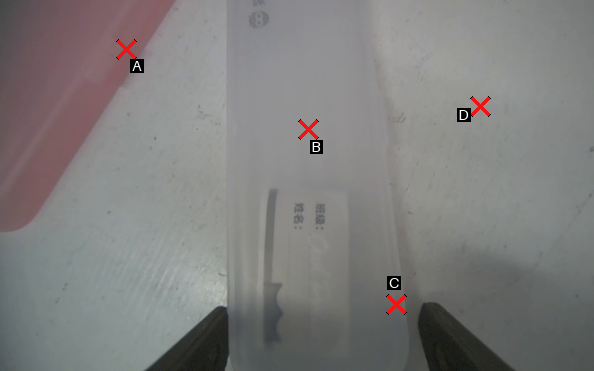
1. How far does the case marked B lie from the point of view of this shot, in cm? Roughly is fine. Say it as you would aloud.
Eleven centimetres.
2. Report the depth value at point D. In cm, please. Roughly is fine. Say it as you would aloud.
Eleven centimetres.
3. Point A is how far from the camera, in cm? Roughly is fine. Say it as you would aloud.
Thirteen centimetres.
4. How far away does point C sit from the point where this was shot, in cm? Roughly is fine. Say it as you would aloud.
Ten centimetres.
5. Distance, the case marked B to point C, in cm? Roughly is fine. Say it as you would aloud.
Nine centimetres.
